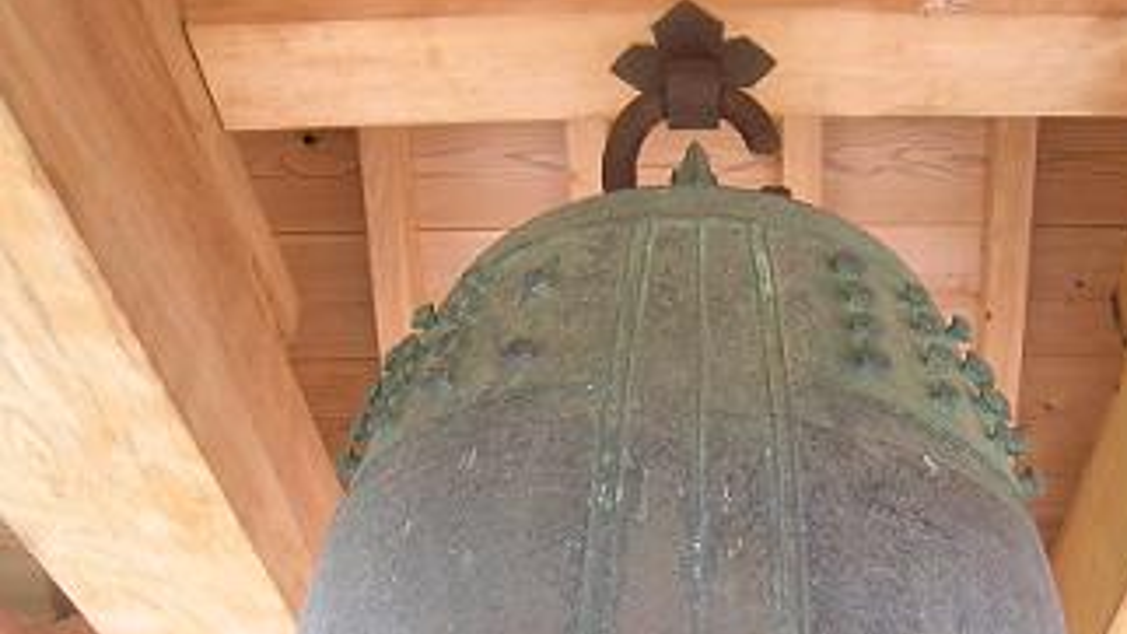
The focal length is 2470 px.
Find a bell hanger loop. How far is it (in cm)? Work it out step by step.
Position in the image: (687, 89)
Endpoints: (603, 152), (757, 43)
Span in pixels = sqrt((757 - 603)**2 + (152 - 43)**2) = 189 px
Actual span ~ 19.3 cm
Depth = focal length * actual span / span in pixels = 2470 * 19.3 / 189 = 252.2 cm
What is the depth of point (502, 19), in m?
2.569
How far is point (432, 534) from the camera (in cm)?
208.4
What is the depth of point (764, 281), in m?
2.209
